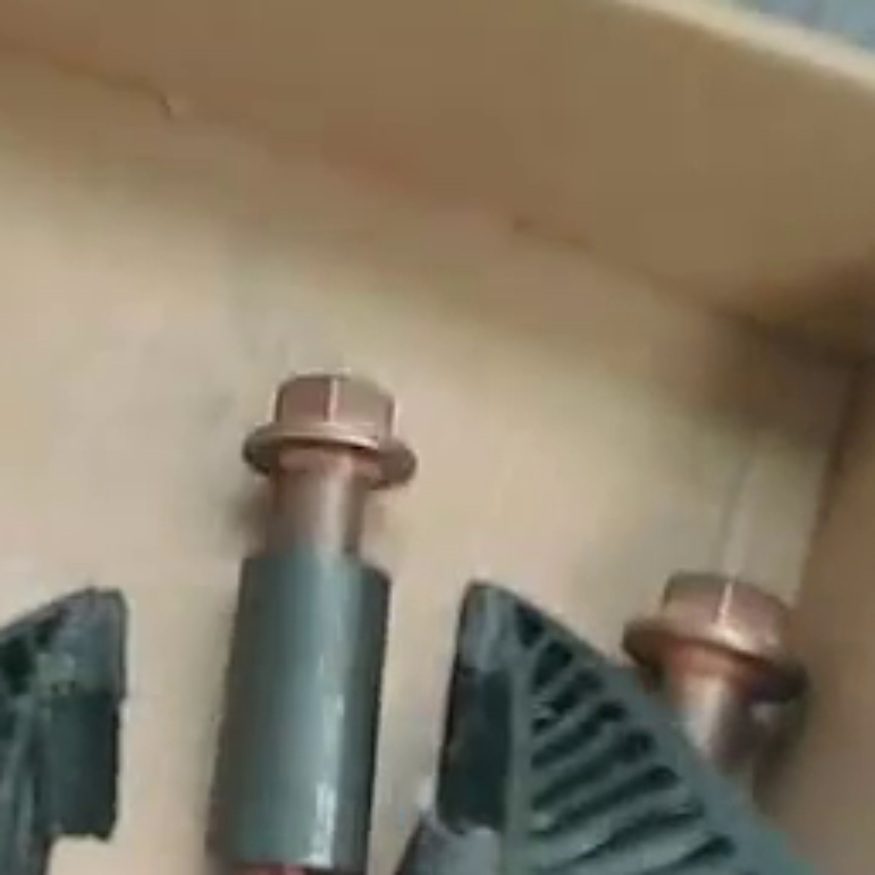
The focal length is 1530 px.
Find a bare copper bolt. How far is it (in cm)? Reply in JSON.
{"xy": [716, 655], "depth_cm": 17.1}
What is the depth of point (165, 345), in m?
0.200
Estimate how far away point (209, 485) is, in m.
0.193
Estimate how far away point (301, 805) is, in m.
0.162
